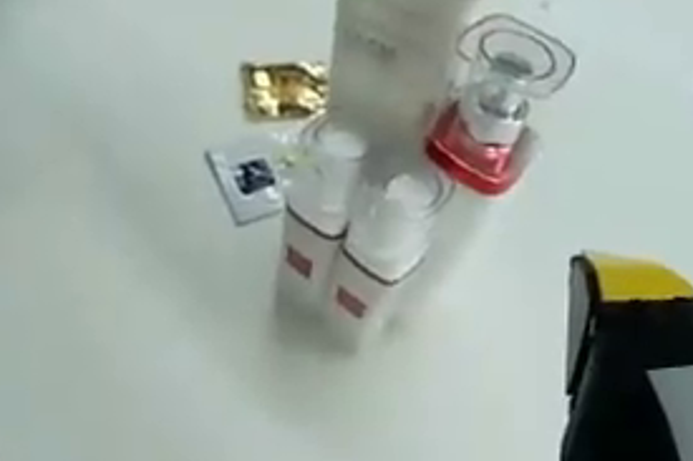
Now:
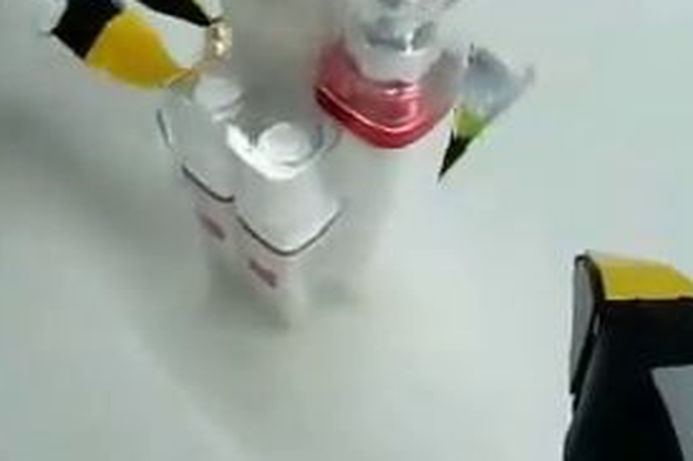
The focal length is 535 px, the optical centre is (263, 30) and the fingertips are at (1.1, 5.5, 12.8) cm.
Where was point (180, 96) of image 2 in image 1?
[307, 145]
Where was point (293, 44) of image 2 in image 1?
[406, 106]
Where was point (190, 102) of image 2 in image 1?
[322, 150]
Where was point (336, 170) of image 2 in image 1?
[439, 212]
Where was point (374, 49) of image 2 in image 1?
[484, 116]
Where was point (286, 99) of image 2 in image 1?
[404, 152]
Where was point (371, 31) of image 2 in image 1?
[485, 102]
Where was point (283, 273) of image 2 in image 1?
[375, 302]
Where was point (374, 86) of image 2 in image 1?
[478, 145]
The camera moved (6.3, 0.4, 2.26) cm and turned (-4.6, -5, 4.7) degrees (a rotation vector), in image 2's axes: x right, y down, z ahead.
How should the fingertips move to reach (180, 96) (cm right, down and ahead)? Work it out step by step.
Same point in image 1: (307, 145)
Lens distortion: small
With the camera's turn undone = (307, 145) rotated by (4.6, 5, -4.7) degrees = (361, 96)
Parallax in x = 361 - 180 = 181 px
Pixels from centre = 361 - 263 = 98 px
Depth = (focal length · move right - pixels from centre · move ahead) / parallax = (535 · 6.3 - 98 · 2.26) / 181 = (3370.5 - 221.48) / 181 = 3149.02 / 181 = 17.4 cm
Right of the camera = (x - centre x) · depth / focal length = (180 - 263) · 17.4 / 535 = -2.7 cm
Down from the camera = (y - centre y) · depth / focal length = (96 - 30) · 17.4 / 535 = 2.1 cm
Offset = (right, down, depth) - fingertips = (-2.7, 2.1, 17.4) - (1.1, 5.5, 12.8) = (-3.8, -3.4, 4.6) cm
Would the fingertips close on that exact spot? no
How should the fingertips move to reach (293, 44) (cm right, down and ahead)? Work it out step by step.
Same point in image 1: (406, 106)
Lens distortion: small
With the camera's turn undone = (406, 106) rotated by (4.6, 5, -4.7) degrees = (460, 50)
Parallax in x = 460 - 293 = 167 px
Pixels from centre = 460 - 263 = 197 px
Depth = (focal length · move right - pixels from centre · move ahead) / parallax = (535 · 6.3 - 197 · 2.26) / 167 = (3370.5 - 445.22) / 167 = 2925.28 / 167 = 17.5 cm
Right of the camera = (x - centre x) · depth / focal length = (293 - 263) · 17.5 / 535 = 1.0 cm
Down from the camera = (y - centre y) · depth / focal length = (44 - 30) · 17.5 / 535 = 0.5 cm
Offset = (right, down, depth) - fingertips = (1.0, 0.5, 17.5) - (1.1, 5.5, 12.8) = (-0.1, -5.0, 4.7) cm
Would the fingertips close on that exact spot? no
